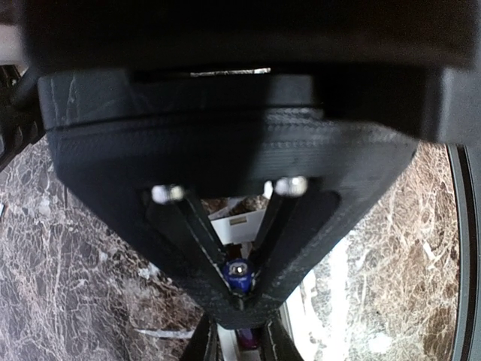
1. Which vertical way does the arm shift, in its camera's picture, to aim straight at the blue battery at (239, 277)?
Shift up.
2. How far away from the viewer does the blue battery at (239, 277) sit? Roughly is fine.
Approximately 3 inches.
